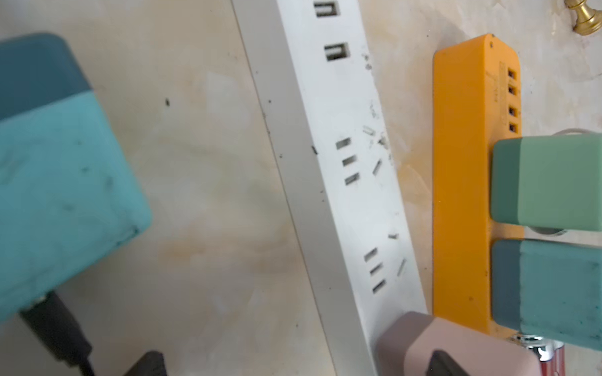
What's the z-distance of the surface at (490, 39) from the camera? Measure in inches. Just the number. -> 7.4
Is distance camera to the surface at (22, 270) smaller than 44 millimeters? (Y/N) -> N
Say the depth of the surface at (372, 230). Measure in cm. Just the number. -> 12.9
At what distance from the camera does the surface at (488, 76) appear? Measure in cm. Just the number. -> 18.3
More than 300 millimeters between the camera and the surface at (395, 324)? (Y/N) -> N
